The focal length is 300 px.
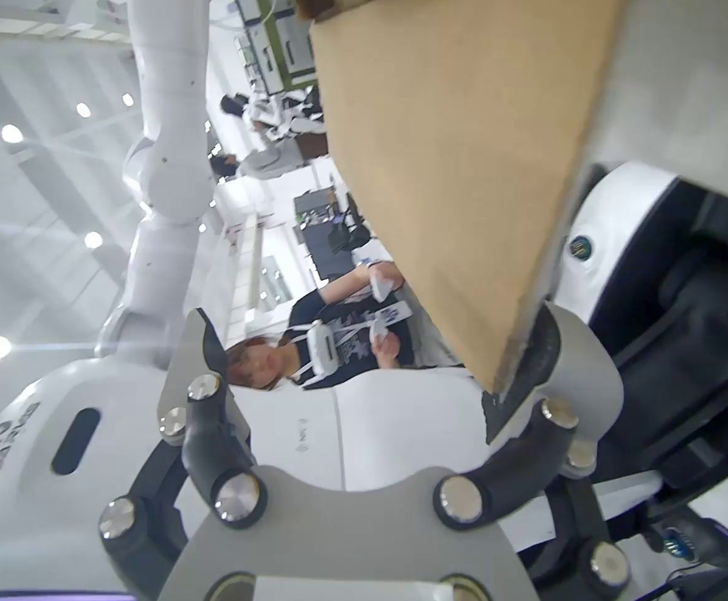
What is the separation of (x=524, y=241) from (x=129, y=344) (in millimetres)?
508

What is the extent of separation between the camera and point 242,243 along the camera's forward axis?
6525 millimetres

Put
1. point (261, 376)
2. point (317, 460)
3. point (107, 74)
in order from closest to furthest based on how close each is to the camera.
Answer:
point (317, 460), point (261, 376), point (107, 74)

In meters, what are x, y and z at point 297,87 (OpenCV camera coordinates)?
(-0.367, -1.150, 1.536)

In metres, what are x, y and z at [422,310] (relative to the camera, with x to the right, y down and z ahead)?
(0.180, 0.036, 0.947)

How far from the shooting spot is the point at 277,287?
6.387 meters

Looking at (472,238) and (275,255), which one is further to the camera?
(275,255)

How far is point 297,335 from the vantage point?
101.0 cm

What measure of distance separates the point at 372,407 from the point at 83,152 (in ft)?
19.679

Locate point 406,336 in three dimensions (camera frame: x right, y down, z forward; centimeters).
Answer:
(13.0, 12.1, 96.2)

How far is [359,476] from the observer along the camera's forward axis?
0.299 meters

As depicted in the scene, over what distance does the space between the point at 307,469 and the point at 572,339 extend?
30.1cm

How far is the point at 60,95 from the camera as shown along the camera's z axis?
370.5 cm

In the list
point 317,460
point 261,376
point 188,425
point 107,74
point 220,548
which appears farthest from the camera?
point 107,74

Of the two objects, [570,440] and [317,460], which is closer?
[570,440]

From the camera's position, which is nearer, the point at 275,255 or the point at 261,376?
the point at 261,376

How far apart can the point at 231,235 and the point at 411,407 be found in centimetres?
722.2

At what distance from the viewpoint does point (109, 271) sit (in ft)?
14.070

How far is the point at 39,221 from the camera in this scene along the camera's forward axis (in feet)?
11.312

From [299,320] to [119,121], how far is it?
6140 mm

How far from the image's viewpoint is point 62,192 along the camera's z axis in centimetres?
370.2

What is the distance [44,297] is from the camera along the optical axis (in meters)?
3.420

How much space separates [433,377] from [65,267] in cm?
529.7
